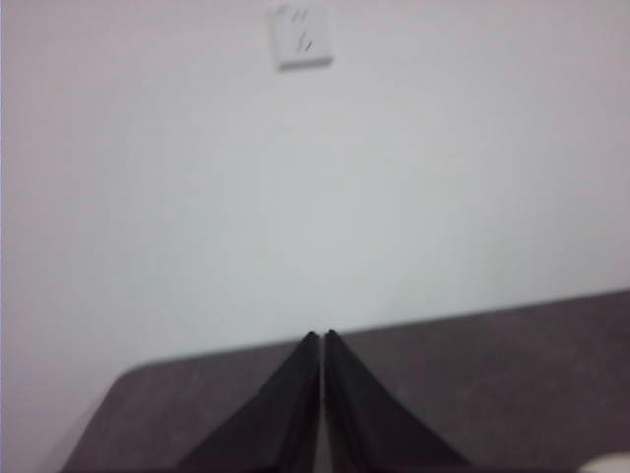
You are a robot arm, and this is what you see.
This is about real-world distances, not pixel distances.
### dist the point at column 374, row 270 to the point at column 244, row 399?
Looks like 11.6 in.

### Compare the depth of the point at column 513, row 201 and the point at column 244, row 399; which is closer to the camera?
That would be the point at column 244, row 399.

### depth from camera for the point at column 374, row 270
Approximately 30.2 in.

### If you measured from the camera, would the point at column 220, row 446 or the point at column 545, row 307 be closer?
The point at column 220, row 446, I think.

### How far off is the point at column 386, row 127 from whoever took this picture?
That's 28.3 in.

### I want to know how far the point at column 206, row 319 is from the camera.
About 29.6 in from the camera.

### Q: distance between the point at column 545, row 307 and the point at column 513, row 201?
Just about 8.2 in.

